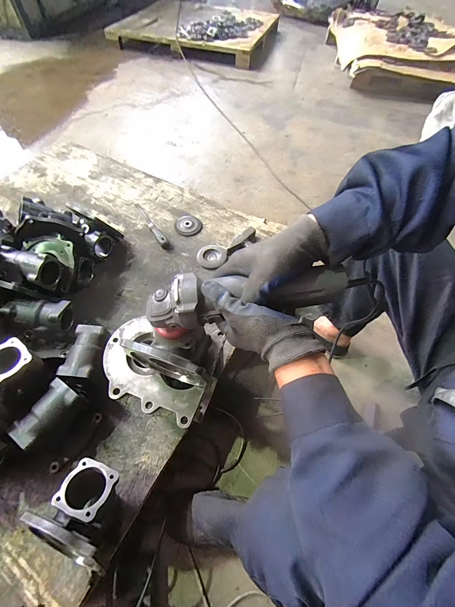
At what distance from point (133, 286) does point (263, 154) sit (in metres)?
1.16

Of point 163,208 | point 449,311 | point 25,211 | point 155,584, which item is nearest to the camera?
point 449,311

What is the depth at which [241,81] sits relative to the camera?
2092 mm

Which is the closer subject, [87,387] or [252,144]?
[87,387]

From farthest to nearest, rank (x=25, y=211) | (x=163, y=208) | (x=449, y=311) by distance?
(x=163, y=208), (x=25, y=211), (x=449, y=311)

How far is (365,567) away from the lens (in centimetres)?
18.7

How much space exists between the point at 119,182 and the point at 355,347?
1.10 m

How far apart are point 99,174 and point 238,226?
2.205 ft

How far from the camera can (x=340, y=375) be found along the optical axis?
0.81 metres

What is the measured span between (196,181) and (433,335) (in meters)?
1.23

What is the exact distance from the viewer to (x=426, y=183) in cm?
28.1

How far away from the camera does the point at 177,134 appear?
1641mm

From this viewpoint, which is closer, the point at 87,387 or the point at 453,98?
the point at 87,387

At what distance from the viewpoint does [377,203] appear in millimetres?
296

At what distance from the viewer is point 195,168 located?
1.40 meters

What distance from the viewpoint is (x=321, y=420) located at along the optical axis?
244mm

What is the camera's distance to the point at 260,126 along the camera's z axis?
169.9 centimetres

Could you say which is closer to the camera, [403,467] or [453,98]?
[403,467]

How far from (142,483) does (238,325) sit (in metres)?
0.46

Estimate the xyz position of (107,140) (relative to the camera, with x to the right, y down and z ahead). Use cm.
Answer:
(-73.2, -99.1, 161.6)

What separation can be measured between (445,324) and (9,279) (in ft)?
3.04

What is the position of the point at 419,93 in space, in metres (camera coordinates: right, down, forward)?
(1.428, -1.559, 1.973)

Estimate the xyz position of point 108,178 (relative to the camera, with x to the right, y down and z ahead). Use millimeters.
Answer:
(-500, -525, 1117)
